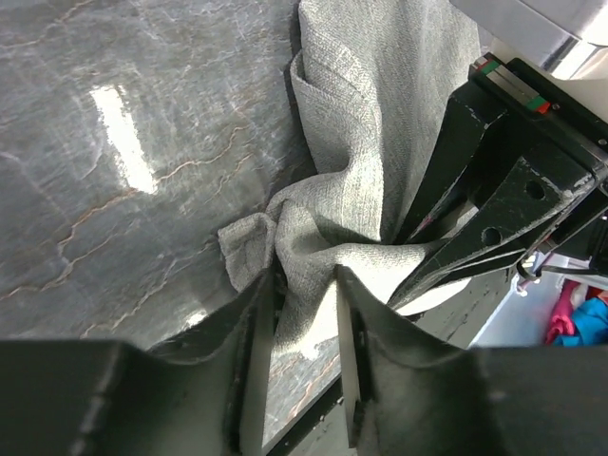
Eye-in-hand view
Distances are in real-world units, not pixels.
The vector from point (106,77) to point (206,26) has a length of 37 mm.
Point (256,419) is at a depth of 91 mm.
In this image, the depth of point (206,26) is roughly 120 mm.
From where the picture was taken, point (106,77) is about 104 mm away.
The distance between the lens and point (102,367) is 33 mm.
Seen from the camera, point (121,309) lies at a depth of 125 mm.
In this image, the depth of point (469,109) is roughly 140 mm.
